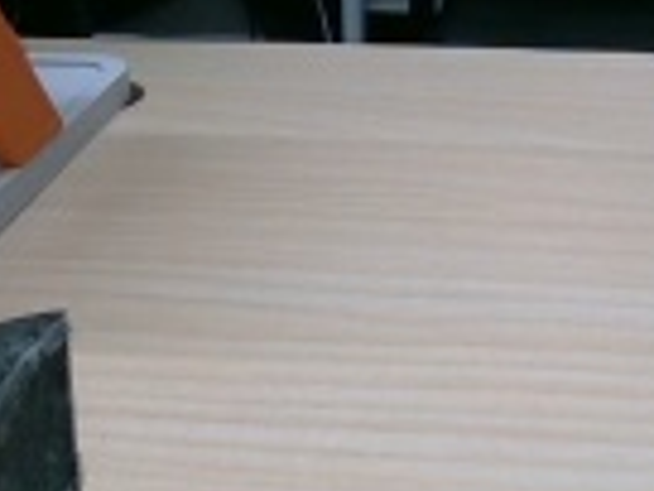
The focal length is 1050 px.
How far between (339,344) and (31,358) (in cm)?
16.6

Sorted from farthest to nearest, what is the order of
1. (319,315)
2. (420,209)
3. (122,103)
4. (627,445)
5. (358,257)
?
(122,103)
(420,209)
(358,257)
(319,315)
(627,445)

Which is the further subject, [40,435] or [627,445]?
[627,445]

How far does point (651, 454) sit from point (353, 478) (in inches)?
2.42

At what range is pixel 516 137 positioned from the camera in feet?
1.233

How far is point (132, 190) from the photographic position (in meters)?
0.339

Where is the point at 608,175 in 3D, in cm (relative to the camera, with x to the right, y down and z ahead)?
(9.2, -2.3, 34.1)

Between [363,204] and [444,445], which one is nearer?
[444,445]

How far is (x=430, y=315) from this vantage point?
10.35 inches

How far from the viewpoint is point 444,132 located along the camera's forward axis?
14.98 inches

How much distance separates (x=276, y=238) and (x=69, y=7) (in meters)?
1.847

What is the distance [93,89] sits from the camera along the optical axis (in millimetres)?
400

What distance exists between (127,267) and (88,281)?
0.48 inches

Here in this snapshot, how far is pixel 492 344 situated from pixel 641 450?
49 millimetres

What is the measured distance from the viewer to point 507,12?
1.341m

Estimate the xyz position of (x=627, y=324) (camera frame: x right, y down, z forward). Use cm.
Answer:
(7.4, 2.0, 25.6)

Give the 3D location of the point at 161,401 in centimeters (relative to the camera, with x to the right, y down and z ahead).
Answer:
(-3.6, 3.5, 23.1)

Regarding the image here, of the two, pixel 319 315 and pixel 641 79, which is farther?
pixel 641 79

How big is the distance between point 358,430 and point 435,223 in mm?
106

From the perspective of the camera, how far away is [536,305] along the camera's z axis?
0.267m

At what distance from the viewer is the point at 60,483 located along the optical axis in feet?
0.310

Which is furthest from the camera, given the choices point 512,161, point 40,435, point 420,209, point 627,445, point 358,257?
point 512,161

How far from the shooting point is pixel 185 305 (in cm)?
27.1
